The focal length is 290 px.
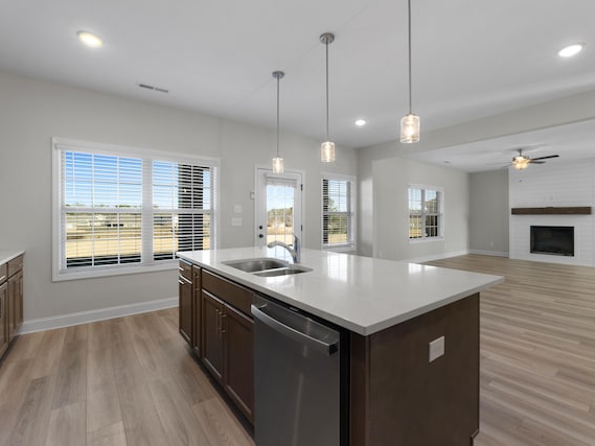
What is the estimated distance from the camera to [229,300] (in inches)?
74.1

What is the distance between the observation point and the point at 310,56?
283 cm

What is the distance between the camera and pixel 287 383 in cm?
132

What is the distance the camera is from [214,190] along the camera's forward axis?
4.49 m

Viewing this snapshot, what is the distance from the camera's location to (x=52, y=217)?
132 inches

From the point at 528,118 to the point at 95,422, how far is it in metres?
5.64

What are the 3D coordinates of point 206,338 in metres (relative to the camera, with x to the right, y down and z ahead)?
(-0.70, 0.89, 2.27)

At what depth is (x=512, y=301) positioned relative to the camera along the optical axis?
4.18 metres

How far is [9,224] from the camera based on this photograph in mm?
3158

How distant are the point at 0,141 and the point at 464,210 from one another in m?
10.5

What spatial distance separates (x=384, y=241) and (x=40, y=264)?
5792 mm

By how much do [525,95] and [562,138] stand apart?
256 centimetres

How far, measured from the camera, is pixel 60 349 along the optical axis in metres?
2.82

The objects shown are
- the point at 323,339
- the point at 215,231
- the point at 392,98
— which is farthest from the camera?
the point at 215,231

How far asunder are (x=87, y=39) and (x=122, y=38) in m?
0.30

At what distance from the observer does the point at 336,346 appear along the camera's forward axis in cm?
107

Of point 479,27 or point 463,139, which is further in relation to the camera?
point 463,139

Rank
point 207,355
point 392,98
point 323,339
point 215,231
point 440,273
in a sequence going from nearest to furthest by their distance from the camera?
1. point 323,339
2. point 440,273
3. point 207,355
4. point 392,98
5. point 215,231

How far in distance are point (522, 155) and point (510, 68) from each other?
466 cm

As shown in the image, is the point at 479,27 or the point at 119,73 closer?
the point at 479,27

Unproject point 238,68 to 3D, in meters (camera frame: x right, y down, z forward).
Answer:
(-0.60, -1.60, 3.06)

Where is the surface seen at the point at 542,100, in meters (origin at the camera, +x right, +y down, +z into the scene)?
(3.23, -1.61, 3.83)

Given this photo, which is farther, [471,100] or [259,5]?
[471,100]
